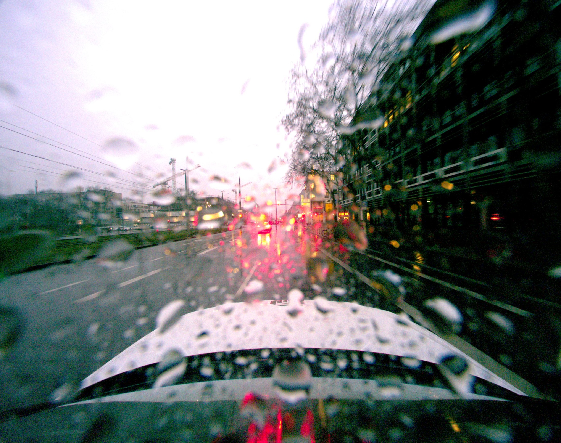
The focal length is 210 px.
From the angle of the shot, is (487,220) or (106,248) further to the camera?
(487,220)

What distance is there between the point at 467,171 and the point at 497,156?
1.67 metres

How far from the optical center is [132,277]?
585cm

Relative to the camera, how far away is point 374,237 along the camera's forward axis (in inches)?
672

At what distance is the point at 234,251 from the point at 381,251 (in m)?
43.9

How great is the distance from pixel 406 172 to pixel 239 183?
1412 inches

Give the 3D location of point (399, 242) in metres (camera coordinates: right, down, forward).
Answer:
(7.08, 1.33, 12.95)

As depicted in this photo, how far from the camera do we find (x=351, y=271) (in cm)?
635

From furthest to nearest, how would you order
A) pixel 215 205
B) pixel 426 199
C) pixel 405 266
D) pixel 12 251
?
pixel 215 205 → pixel 426 199 → pixel 12 251 → pixel 405 266

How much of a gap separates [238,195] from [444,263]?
4707 cm

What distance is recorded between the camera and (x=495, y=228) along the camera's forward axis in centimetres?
1440

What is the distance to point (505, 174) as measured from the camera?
12.6 metres

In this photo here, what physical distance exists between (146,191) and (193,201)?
9685mm

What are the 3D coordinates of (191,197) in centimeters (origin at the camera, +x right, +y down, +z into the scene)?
(-1112, -272, 2516)

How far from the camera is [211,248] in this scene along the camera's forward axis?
41.0ft

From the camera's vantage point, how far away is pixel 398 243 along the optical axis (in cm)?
1234

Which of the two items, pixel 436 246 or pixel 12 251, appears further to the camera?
pixel 12 251

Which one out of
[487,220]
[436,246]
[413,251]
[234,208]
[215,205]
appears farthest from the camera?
[234,208]

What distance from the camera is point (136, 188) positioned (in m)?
15.3

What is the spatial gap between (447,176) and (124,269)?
21620 millimetres

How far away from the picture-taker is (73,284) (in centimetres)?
539

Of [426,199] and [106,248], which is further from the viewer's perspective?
[426,199]

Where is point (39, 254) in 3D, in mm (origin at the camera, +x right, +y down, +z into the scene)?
(-12028, 1686, 10330)
